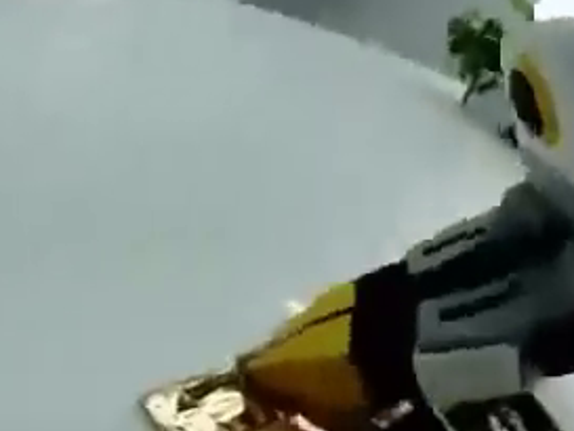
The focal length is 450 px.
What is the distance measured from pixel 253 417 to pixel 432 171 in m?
0.390

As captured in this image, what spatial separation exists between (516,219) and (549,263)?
0.101 feet

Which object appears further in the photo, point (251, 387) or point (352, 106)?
point (352, 106)

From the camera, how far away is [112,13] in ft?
1.788

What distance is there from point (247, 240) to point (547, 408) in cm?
20.6

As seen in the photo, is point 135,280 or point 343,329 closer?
point 343,329

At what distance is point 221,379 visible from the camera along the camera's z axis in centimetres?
15.3

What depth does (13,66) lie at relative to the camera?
0.997 feet

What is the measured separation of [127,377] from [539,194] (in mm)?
160

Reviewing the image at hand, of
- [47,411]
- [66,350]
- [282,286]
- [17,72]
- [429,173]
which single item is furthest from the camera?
[429,173]

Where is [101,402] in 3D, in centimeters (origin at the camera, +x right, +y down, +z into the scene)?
(-6.1, 6.2, 12.9)

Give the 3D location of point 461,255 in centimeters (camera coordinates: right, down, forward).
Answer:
(6.3, 1.4, 15.2)

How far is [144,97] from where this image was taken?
1.107ft

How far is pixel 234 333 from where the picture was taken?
7.05 inches

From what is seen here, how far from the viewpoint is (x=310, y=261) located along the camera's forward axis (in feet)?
0.797

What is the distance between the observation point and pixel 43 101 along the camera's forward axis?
272 mm

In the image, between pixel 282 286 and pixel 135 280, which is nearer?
pixel 135 280

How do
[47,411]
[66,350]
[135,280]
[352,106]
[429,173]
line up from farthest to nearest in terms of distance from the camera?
[352,106], [429,173], [135,280], [66,350], [47,411]

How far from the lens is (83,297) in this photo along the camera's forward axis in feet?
0.529

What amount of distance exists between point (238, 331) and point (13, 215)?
0.387ft

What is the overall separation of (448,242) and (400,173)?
0.861 ft

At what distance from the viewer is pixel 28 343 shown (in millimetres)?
134

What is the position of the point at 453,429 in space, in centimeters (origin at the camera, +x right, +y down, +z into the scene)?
(7.7, 9.4, 17.3)
